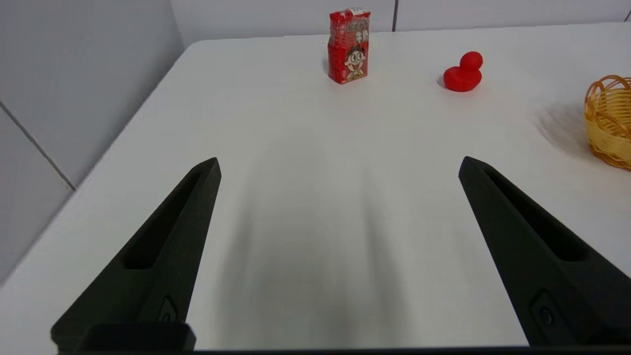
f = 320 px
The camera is 21.6 cm above the tabletop.
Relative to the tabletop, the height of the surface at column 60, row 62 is 9.2 cm.
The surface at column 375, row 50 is 0.0 cm above the tabletop.
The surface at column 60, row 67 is 8.9 cm above the tabletop.
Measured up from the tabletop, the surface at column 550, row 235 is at 14.5 cm.
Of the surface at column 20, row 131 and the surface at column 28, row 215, the surface at column 20, row 131 is higher.
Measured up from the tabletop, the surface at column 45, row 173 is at 2.8 cm.
